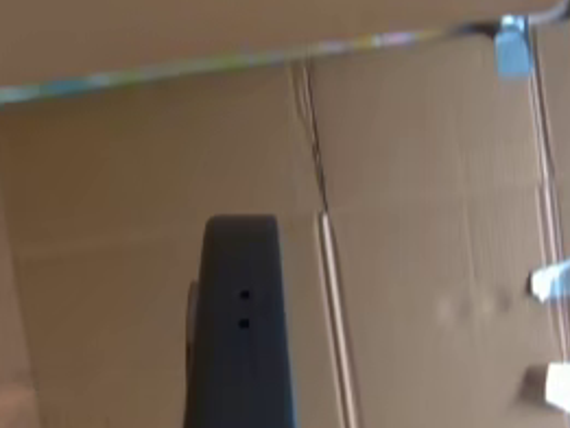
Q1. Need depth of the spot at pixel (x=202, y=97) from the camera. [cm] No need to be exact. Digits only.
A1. 96

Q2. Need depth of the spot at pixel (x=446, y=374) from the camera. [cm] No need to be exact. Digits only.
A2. 98

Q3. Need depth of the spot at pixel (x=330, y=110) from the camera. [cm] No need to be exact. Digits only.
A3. 97

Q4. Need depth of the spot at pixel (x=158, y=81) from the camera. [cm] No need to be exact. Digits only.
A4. 96

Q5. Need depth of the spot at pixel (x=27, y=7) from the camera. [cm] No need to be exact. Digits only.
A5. 60

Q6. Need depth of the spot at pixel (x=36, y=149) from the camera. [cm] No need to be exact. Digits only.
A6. 97

